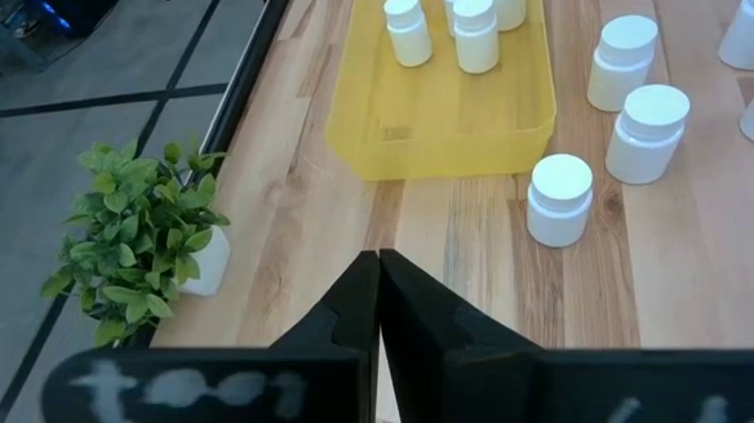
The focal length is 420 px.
<question>Is the bottle at (x=648, y=128)'s pixel column index in the image lower than the small plant at (x=147, y=217)'s? Format: JSON</question>
<answer>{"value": "no"}</answer>
<question>Suppose this photo were printed on window glass so it reads correctly from indoors. Seen from outdoors, is the bottle at (x=648, y=128) to the right or left of the small plant at (x=147, y=217)? Format: JSON</question>
<answer>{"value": "left"}</answer>
